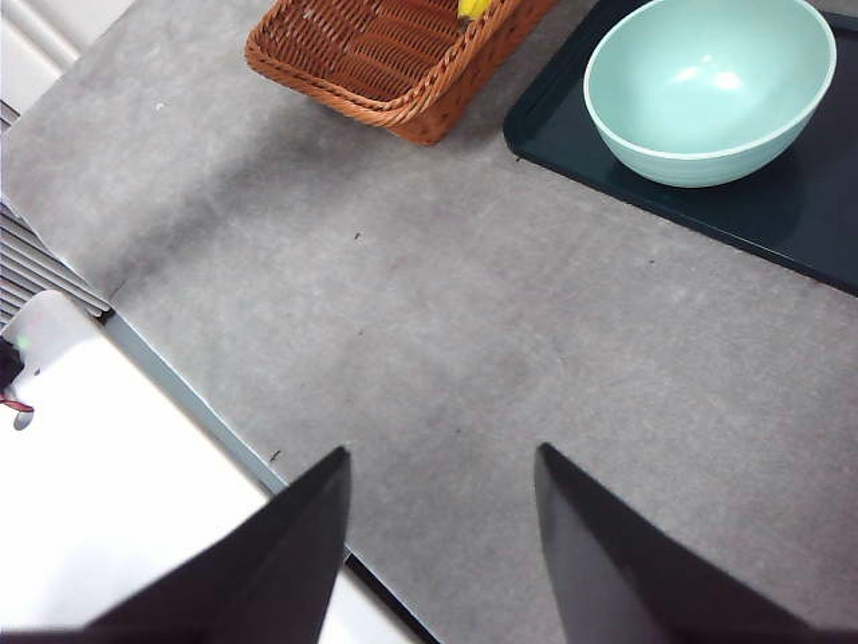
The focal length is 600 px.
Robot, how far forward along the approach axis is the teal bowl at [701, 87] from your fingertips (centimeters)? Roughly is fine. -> 29 centimeters.
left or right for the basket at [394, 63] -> Left.
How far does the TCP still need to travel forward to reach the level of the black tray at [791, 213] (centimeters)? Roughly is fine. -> 22 centimeters.
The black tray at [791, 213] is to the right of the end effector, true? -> Yes.
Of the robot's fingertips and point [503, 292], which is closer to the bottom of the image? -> The robot's fingertips.
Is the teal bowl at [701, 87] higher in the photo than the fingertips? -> Yes.
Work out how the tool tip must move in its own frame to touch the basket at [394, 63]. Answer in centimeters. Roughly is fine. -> Left by 4 centimeters, up by 9 centimeters, forward by 41 centimeters.
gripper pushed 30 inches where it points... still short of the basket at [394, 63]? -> No.
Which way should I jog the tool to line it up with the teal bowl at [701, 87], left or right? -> Right.
